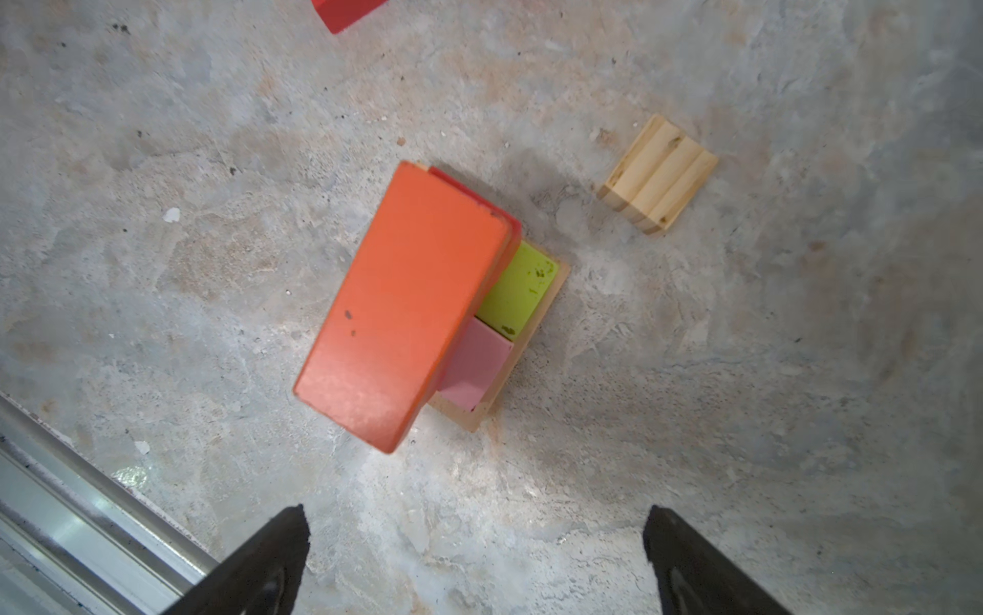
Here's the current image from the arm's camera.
<question>To get the small tan block @ (663,169) sliding toward the lime-green brick @ (513,298), which side of it do I hit, right or left, camera view?</question>
<answer>right</answer>
<question>If a horizontal line swept down the image from its top edge, which would it touch first, the small tan block @ (663,169) or the lime-green brick @ (513,298)?</question>
<answer>the small tan block</answer>
<question>If this image loads line by line from the top down, which of the small tan block @ (663,169) or the lime-green brick @ (513,298) appears on screen first?</question>
<answer>the small tan block</answer>
